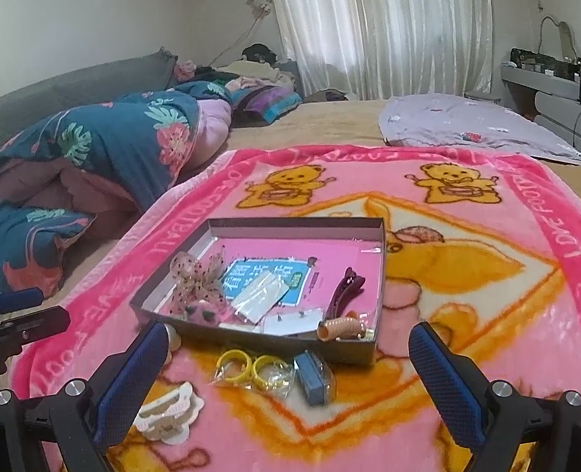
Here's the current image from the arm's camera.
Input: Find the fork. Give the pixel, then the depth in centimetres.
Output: I can't answer that: there isn't a fork in the photo.
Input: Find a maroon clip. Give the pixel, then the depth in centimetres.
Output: (342, 295), 32cm
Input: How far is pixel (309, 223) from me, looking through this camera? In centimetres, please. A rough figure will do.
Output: It's about 46cm away.
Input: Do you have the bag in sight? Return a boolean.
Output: true
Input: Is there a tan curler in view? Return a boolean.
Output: true
